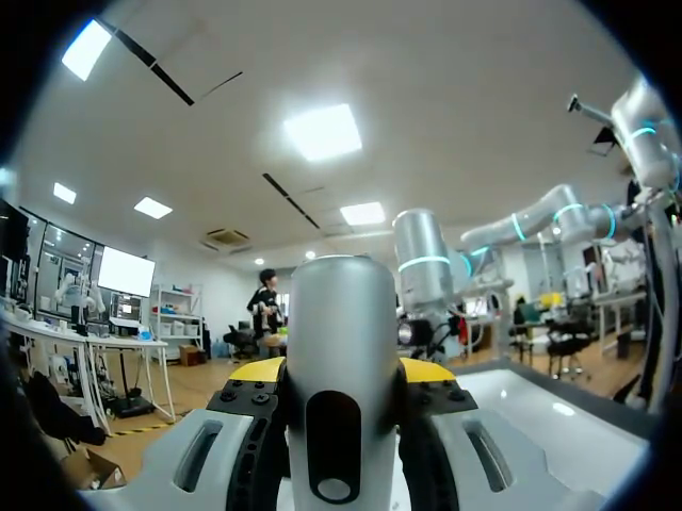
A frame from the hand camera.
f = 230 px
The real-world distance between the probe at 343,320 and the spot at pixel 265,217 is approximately 3.70 meters.
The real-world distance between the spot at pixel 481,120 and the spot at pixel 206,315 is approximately 5.92 meters.
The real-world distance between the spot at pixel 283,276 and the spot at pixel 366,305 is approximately 5.90 meters.
